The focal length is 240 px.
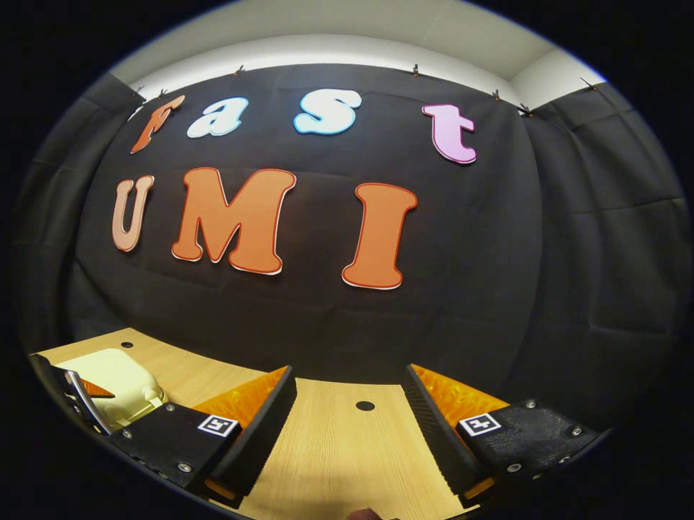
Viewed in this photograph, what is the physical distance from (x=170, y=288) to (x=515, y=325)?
1.140 meters

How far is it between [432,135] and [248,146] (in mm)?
546

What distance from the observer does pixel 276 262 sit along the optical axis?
0.580 metres

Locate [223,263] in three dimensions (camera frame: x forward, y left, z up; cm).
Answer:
(57.7, 33.8, -1.0)

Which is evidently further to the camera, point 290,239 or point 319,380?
point 319,380

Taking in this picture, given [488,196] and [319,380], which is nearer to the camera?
[488,196]

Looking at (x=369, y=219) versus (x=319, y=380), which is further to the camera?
(x=319, y=380)

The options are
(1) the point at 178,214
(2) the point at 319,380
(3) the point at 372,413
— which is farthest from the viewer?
(2) the point at 319,380

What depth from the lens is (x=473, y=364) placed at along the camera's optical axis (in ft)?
2.051

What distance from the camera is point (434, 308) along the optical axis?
61.3 cm

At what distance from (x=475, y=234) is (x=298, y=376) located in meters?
0.729

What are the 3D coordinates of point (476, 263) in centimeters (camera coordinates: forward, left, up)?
(60.4, -37.4, -1.1)

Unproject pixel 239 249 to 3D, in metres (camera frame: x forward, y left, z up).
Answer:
(0.574, 0.285, 0.033)

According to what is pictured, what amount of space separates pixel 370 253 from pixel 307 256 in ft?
0.523

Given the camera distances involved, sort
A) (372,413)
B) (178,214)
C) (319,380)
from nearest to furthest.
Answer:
1. (372,413)
2. (178,214)
3. (319,380)

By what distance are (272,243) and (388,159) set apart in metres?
0.401

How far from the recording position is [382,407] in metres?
0.534

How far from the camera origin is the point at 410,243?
1.946 feet

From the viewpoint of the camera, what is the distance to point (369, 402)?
55.9 centimetres

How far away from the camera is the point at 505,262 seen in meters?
0.599

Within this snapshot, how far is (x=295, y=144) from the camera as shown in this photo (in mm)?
567

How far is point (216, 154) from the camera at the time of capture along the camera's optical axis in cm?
56.0

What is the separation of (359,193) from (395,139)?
0.735 feet
